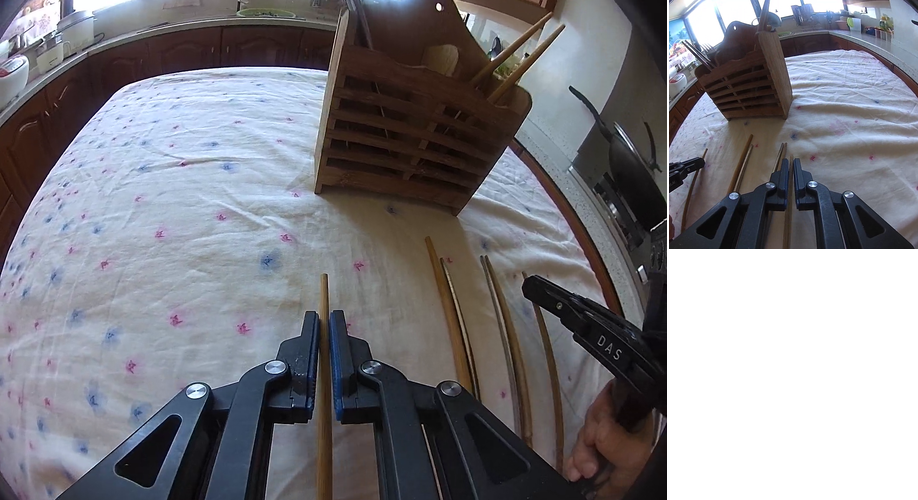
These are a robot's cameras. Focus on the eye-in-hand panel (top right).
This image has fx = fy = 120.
**how far between the slatted wooden utensil holder at (748, 84) and the darker wooden chopstick at (787, 220)
Report lengths in m.**
Just about 0.178 metres.

**how far between the spot at (744, 59) and the spot at (864, 98)
Report lengths in m.**
Just about 0.206 metres.

**how far between the spot at (772, 134) and the spot at (793, 232)
Report lengths in m.**
Just about 0.138 metres.

**how far between the spot at (823, 46) and the spot at (742, 70)
Report lengths in m.**
Just about 1.173 metres.

**Which one is more in the foreground, the slatted wooden utensil holder at (748, 84) or the spot at (793, 232)?**
Pretty sure it's the spot at (793, 232).

**Identify whichever of the darker wooden chopstick at (787, 220) and the spot at (744, 59) lies farther from the camera.**
The spot at (744, 59) is further away.

**Relative to the camera, is the spot at (801, 61) farther off than the spot at (742, 70)? Write 1 for yes and 0 for no.**
1

**What is the depth value of the spot at (772, 134), in m?**
Depth: 0.178 metres.

